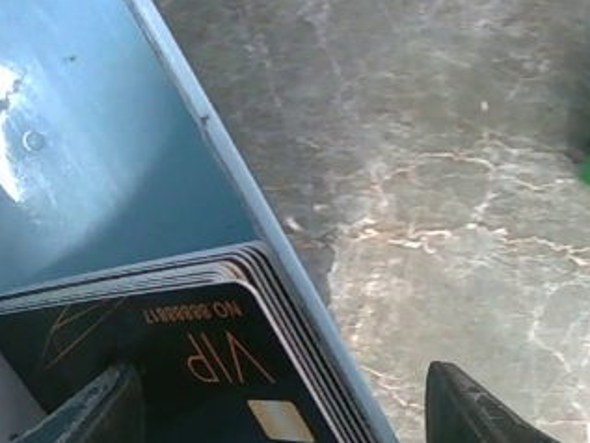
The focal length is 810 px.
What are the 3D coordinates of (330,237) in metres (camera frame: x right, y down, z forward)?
(0.008, 0.004, 0.190)

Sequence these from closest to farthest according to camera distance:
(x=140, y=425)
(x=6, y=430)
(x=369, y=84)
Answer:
(x=140, y=425)
(x=6, y=430)
(x=369, y=84)

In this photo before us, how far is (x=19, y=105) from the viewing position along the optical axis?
16.9 cm

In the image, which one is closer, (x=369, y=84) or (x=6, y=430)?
(x=6, y=430)

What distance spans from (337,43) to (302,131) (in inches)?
0.80

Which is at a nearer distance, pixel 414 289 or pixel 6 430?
pixel 6 430

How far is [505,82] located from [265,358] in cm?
9.8

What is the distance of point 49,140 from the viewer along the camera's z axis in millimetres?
171

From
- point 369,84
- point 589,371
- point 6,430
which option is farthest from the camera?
point 589,371

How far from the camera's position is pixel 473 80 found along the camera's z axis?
183mm

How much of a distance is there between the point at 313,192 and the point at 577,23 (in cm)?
7.0

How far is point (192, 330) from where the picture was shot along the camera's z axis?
0.125 m

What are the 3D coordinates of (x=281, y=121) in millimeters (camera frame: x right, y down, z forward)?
(-3, -22, 181)

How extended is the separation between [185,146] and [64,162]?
0.085 ft

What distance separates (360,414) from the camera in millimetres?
121

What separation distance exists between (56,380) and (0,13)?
0.244 feet

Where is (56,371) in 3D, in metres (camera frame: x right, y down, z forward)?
(-0.047, 0.030, 0.158)

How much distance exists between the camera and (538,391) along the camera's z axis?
0.207m

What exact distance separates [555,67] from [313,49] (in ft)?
0.181

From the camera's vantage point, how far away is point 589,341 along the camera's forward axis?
0.673 feet

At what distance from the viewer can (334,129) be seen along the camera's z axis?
7.20 inches

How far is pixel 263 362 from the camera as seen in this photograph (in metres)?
0.119

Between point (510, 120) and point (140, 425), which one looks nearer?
point (140, 425)
